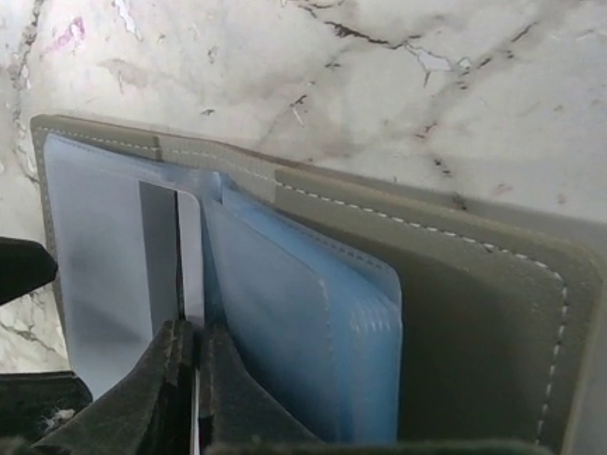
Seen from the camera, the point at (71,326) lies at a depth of 18.1 centimeters.
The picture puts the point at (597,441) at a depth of 10.1 centimeters.
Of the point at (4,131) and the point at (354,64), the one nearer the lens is the point at (354,64).
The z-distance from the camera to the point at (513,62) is 9.4 centimeters.
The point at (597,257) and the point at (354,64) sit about 5.0 centimeters from each other.
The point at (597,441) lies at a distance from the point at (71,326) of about 14.3 centimeters.
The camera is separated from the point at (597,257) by 9.4 centimeters.
